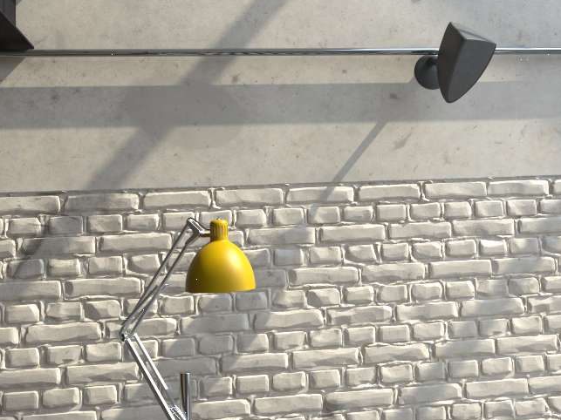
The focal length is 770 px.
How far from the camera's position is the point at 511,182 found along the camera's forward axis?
3.07 meters

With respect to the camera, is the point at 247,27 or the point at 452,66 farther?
the point at 247,27

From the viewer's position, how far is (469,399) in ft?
9.97

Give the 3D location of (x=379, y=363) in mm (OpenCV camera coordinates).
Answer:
(377, 583, 2997)

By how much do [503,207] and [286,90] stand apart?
3.23 feet

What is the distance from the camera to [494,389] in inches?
120

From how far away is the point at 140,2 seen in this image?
290 cm

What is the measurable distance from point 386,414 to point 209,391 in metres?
0.68

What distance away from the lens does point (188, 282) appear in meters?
2.20

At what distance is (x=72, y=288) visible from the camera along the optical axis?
286 cm

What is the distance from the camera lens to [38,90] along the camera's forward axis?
2.85 metres

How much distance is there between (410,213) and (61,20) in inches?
59.8

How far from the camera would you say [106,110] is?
2877 millimetres

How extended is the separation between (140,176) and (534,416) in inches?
70.3

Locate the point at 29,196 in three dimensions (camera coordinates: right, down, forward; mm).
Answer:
(-913, -52, 2849)

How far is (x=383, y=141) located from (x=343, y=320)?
70 centimetres

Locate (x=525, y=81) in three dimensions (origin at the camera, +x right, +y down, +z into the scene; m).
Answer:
(1.00, -0.52, 3.08)

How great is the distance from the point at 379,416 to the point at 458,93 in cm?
126

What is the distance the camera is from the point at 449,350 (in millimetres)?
3028

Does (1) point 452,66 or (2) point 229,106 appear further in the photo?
(2) point 229,106
